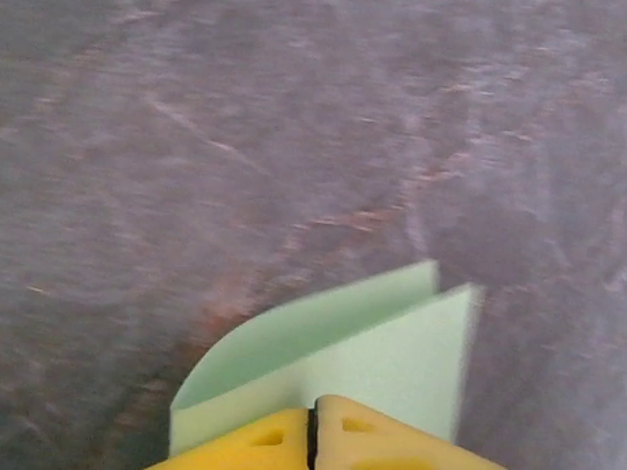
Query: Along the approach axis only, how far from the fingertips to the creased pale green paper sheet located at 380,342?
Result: 3.2 cm.
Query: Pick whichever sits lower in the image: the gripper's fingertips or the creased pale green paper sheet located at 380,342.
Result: The gripper's fingertips.
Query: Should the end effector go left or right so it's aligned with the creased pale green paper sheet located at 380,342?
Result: Right.
